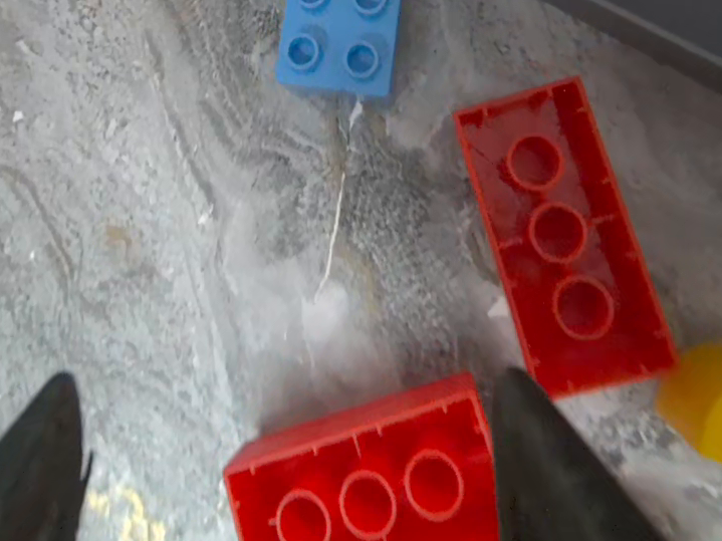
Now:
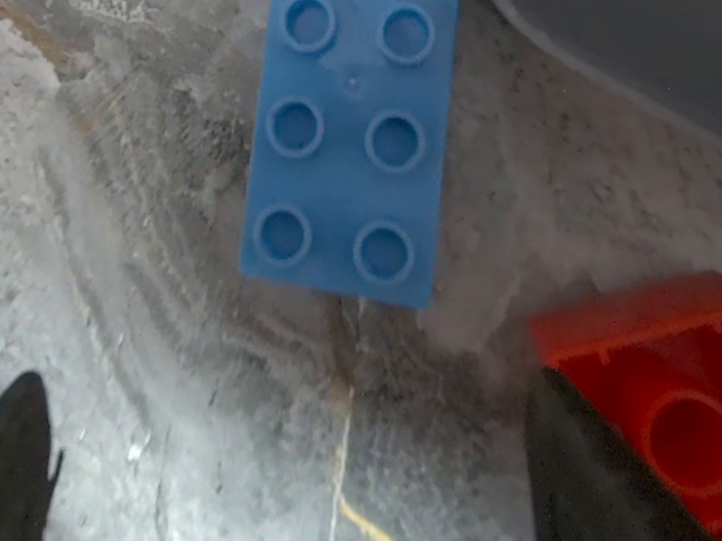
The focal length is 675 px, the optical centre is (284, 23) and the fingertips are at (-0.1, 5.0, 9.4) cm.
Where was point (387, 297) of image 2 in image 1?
[363, 90]
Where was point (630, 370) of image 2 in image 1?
[499, 121]
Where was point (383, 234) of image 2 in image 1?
[361, 48]
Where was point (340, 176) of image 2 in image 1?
[337, 17]
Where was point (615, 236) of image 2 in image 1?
[510, 75]
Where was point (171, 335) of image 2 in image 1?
[228, 145]
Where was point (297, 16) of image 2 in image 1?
out of view
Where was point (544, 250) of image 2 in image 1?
[466, 85]
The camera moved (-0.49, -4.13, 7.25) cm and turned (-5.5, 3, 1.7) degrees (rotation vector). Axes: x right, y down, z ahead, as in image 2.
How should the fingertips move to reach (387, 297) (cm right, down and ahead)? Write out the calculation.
In image 1: (363, 90)
Lens distortion: small
With the camera's turn undone = (363, 90) rotated by (5.5, -3, -1.7) degrees = (328, 23)
Parallax in y = 23 - 297 = -274 px
Pixels from centre = 23 - 23 = 0 px
Depth = (focal length * move down - pixels from centre * move ahead) / parallax = (675 * (-4.13) - 0 * 7.25) / (-274) = (-2787.75 - 0) / (-274) = -2787.75 / (-274) = 10.2 cm
Right of the camera: about 1.6 cm
Down from the camera: about 3.9 cm
Offset = (right, down, depth) - fingertips = (1.6, 3.9, 10.2) - (-0.1, 5.0, 9.4) = (1.7, -1.1, 0.8) cm
Between the fingers? maybe
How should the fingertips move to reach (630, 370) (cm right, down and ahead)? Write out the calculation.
In image 1: (499, 121)
Lens distortion: small
With the camera's turn undone = (499, 121) rotated by (5.5, -3, -1.7) degrees = (461, 49)
Parallax in y = 49 - 370 = -321 px
Pixels from centre = 49 - 23 = 26 px
Depth = (focal length * move down - pixels from centre * move ahead) / parallax = (675 * (-4.13) - 26 * 7.25) / (-321) = (-2787.75 - 188.5) / (-321) = -2976.25 / (-321) = 9.3 cm
Right of the camera: about 4.8 cm
Down from the camera: about 4.5 cm
Offset = (right, down, depth) - fingertips = (4.8, 4.5, 9.3) - (-0.1, 5.0, 9.4) = (4.9, -0.5, -0.1) cm
Between the fingers? maybe
